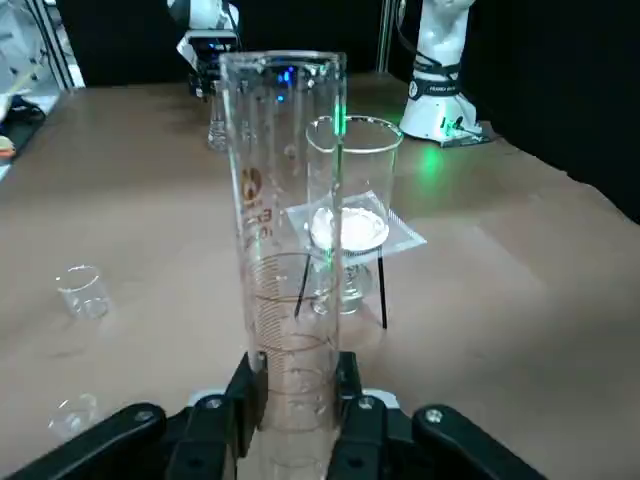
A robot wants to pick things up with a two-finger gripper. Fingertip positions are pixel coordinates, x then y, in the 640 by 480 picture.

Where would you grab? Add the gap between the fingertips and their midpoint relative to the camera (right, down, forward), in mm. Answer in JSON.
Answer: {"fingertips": [[57, 305], [111, 283]], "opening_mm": 66, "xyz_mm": [-311, 64, 507]}

